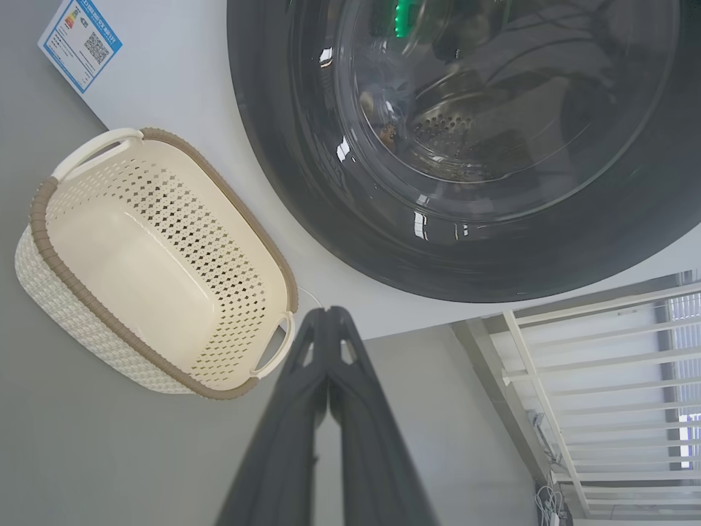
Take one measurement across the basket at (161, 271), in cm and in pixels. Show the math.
Actual size ~ 23.1 cm
Edges: (85, 347), (236, 197)
Size in the image = sqrt((236 - 85)**2 + (347 - 197)**2) = 213 px
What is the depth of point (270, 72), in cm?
32.9
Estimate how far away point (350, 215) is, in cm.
39.3
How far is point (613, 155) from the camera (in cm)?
31.3
